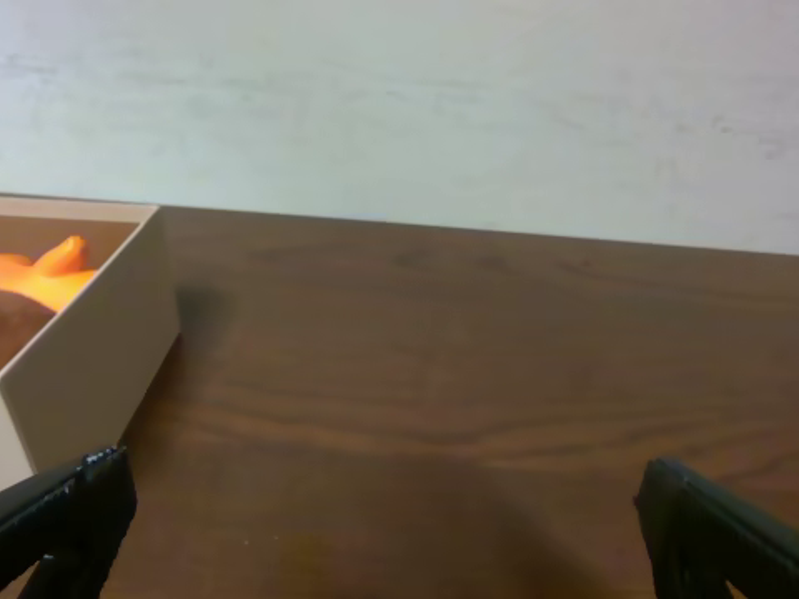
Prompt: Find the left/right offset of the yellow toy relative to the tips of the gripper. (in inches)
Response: Left by 8.3 inches.

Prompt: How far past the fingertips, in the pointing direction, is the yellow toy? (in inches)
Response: 9.5 inches.

